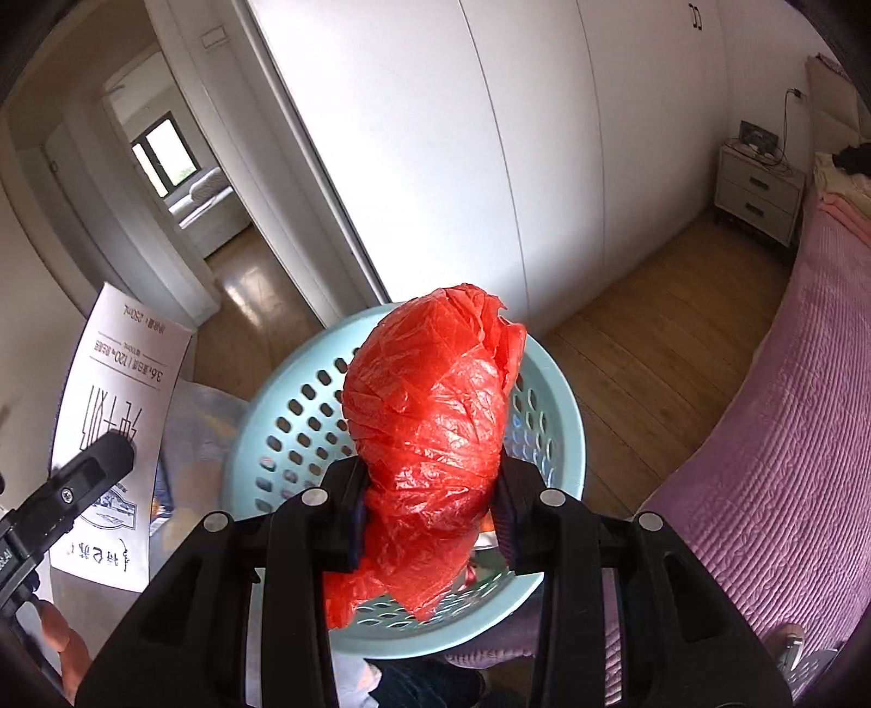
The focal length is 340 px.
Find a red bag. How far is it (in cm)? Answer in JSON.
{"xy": [436, 425], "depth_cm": 8.3}
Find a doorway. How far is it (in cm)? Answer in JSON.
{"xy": [180, 180], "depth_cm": 339.6}
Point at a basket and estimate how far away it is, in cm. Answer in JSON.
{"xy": [566, 436], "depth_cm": 17.3}
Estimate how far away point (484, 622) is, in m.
0.122
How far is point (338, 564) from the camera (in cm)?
6.2
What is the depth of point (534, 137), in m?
0.606
